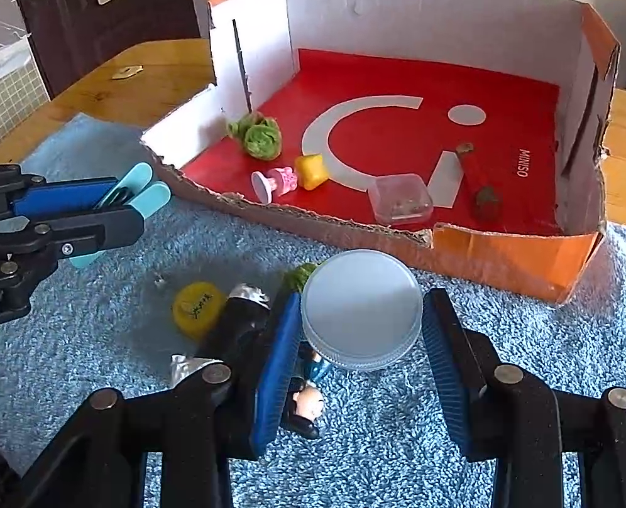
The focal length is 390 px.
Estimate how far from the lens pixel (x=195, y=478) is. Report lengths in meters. 0.054 m, roughly.
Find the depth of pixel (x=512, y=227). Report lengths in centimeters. Roughly 19.4 cm.
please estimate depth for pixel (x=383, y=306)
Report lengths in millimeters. 116 mm.
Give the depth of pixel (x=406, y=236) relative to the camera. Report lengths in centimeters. 15.0 cm.
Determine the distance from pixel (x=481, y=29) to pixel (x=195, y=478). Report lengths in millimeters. 337 mm
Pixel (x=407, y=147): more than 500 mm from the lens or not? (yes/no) No.
